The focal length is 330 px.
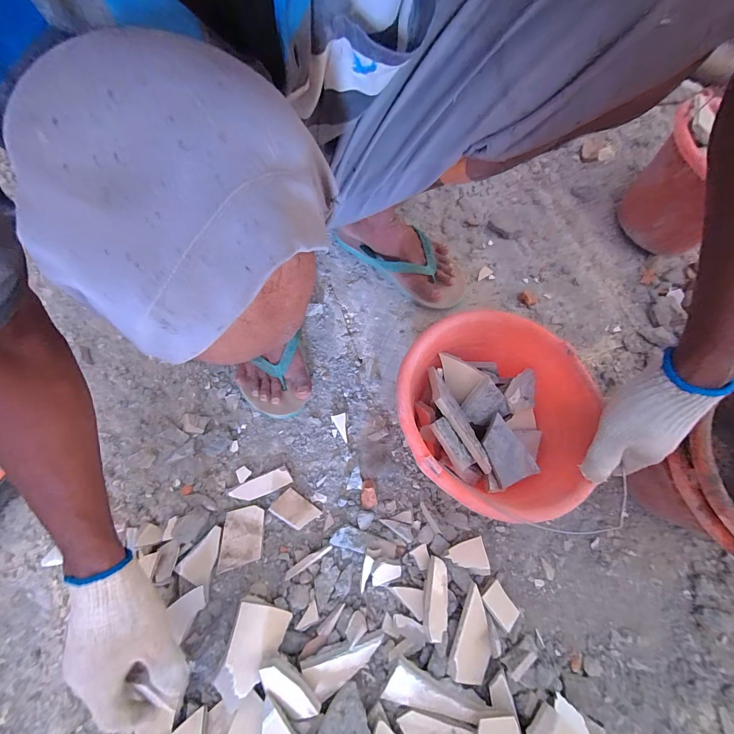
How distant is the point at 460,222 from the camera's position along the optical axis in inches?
25.28

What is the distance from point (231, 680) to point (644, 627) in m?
0.556

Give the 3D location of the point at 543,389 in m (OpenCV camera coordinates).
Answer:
(0.241, 0.031, 0.447)

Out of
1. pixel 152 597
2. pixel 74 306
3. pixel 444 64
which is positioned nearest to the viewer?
pixel 444 64

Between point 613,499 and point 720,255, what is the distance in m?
0.422

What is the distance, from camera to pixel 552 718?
377 millimetres

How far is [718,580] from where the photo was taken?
18.75 inches

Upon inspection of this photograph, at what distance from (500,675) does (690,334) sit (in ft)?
1.503

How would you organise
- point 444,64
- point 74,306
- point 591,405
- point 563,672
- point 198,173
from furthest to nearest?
1. point 74,306
2. point 563,672
3. point 591,405
4. point 444,64
5. point 198,173

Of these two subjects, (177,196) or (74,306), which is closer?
(177,196)

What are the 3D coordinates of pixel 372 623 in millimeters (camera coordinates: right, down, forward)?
(8, 352, 450)

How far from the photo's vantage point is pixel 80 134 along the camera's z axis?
9.8cm

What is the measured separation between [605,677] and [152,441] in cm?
71.8

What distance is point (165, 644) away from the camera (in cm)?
33.2

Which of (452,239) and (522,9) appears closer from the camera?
(522,9)

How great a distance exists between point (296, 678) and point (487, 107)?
61.1 cm

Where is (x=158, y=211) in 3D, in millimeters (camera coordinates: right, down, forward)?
(-66, -50, 104)

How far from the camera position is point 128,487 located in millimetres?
489

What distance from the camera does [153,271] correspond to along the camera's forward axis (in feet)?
0.358

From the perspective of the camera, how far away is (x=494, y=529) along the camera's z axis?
0.492m

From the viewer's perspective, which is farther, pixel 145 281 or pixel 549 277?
pixel 549 277

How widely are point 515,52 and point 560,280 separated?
1.556 feet

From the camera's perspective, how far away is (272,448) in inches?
20.43
